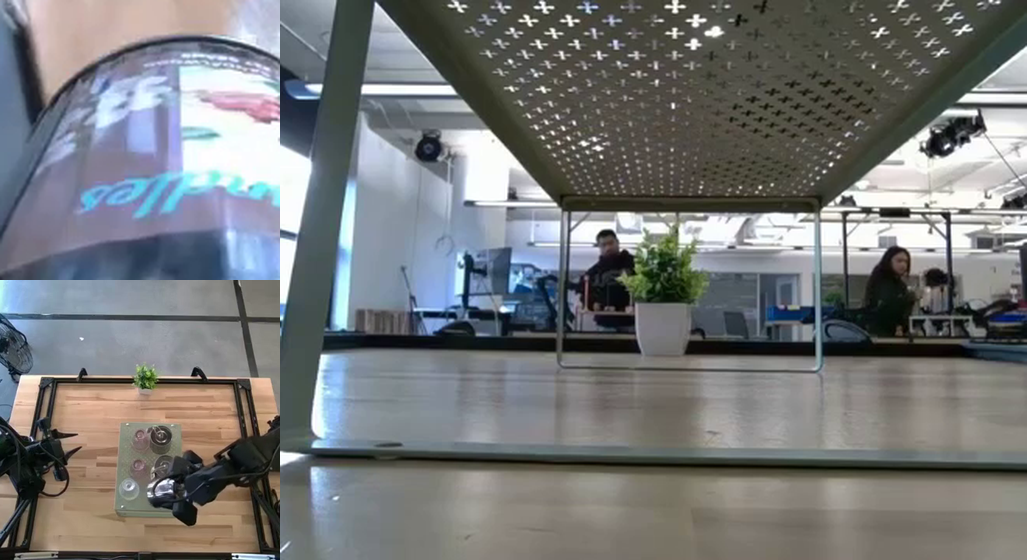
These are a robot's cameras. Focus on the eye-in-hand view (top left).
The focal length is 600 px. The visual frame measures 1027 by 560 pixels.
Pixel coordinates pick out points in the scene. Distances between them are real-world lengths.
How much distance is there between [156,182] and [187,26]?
46.5 centimetres

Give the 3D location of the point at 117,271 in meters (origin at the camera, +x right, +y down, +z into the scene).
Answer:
(-0.002, 0.014, 0.062)

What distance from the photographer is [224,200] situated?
0.072 metres

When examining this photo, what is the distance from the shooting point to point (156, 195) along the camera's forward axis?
0.074m

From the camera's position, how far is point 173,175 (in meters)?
0.077

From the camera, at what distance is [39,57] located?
0.576 m

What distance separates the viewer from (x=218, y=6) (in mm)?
526

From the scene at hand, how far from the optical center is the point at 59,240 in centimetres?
7.0

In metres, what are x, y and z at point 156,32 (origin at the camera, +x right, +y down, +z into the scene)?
(0.015, -0.095, 0.538)

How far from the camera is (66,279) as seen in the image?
0.063 metres

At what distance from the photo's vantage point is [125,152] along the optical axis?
8.5 cm

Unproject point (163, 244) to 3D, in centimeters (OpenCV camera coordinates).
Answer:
(0.3, 1.2, 6.5)

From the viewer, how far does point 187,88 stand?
0.102 m
